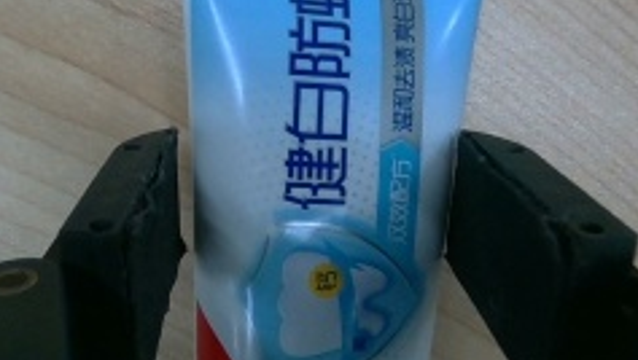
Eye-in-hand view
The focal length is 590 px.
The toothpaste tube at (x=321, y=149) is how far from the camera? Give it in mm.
96mm
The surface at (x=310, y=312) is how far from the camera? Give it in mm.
82mm
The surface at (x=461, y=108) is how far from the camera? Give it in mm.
91mm
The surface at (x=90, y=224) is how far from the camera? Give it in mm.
67mm
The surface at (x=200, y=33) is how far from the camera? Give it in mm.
94mm
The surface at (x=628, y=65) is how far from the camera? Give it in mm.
118mm
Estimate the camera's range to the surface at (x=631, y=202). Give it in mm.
124mm
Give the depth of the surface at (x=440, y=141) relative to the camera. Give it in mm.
88mm
